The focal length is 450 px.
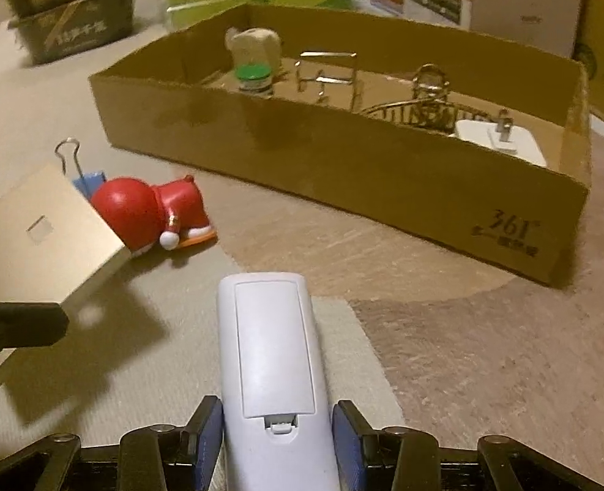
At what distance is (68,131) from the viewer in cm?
37.7

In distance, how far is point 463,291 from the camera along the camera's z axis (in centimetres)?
22.1

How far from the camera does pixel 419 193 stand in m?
0.229

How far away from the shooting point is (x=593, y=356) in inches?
7.40

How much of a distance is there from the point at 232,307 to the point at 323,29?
35.4cm

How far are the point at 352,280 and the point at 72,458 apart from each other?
17.2cm

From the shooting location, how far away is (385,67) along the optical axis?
1.340 feet

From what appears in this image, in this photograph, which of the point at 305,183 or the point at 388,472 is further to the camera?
the point at 305,183

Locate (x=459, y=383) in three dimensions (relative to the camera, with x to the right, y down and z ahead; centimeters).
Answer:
(6.9, 5.8, 18.4)

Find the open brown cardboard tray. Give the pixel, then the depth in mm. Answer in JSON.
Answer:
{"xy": [402, 170], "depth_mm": 225}

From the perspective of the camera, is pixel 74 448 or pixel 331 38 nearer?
pixel 74 448

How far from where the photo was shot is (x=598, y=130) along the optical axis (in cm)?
35.8

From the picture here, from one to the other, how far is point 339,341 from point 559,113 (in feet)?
0.980

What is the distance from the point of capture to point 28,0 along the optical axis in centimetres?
50.6

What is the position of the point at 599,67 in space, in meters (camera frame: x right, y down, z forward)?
(0.290, -0.182, 0.356)

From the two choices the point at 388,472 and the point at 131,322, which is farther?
the point at 131,322

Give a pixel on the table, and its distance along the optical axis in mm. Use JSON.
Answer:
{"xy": [585, 366], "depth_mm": 184}

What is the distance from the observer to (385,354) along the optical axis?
197 millimetres

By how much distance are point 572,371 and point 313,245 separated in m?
0.148
